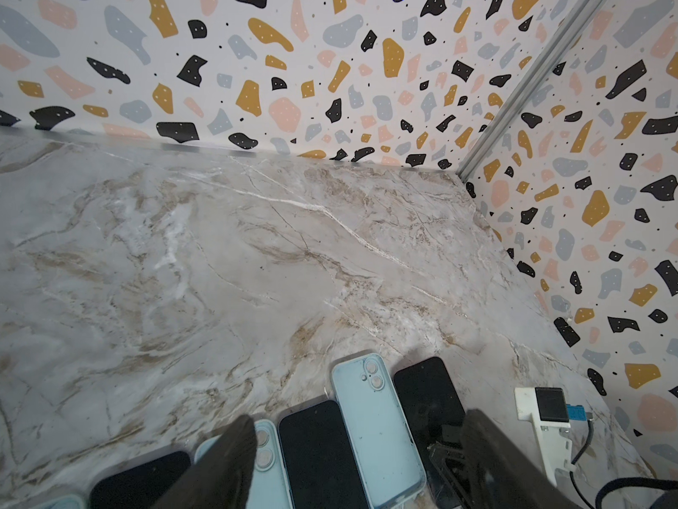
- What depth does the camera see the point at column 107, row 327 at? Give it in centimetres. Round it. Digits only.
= 31
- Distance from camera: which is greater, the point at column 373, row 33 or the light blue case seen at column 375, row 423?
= point at column 373, row 33
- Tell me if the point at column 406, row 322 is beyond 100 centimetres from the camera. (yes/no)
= No.
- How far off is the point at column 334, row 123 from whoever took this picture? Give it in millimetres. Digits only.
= 572
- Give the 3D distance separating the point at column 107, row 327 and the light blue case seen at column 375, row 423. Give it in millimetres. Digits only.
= 308
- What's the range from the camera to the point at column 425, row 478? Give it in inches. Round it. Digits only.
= 12
